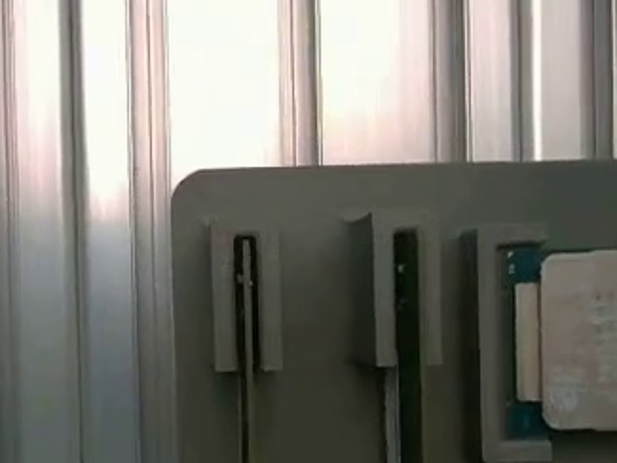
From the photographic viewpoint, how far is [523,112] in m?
0.215

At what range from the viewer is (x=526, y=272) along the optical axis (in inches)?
7.45

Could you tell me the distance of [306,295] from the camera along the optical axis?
7.49 inches

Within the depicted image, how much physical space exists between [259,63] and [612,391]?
4.76 inches

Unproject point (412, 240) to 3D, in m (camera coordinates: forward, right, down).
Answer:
(0.171, 0.023, 0.002)

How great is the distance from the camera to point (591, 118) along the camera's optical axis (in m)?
0.217

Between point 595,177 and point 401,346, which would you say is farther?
point 595,177

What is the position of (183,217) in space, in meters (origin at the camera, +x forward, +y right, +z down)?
(0.190, -0.032, -0.004)

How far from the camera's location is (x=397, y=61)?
0.211m

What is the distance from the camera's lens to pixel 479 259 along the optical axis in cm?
18.8

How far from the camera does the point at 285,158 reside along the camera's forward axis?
0.202 meters

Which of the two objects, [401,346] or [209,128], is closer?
[401,346]

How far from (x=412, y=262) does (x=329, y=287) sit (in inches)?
1.09

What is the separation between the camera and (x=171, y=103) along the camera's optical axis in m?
0.199

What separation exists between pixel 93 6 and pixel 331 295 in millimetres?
98

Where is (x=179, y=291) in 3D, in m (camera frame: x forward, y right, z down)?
(0.188, -0.033, 0.015)

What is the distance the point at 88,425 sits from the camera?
0.611 feet

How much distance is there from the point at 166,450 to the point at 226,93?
0.313ft

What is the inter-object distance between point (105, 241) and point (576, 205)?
12.2cm

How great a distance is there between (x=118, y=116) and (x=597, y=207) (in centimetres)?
12.6
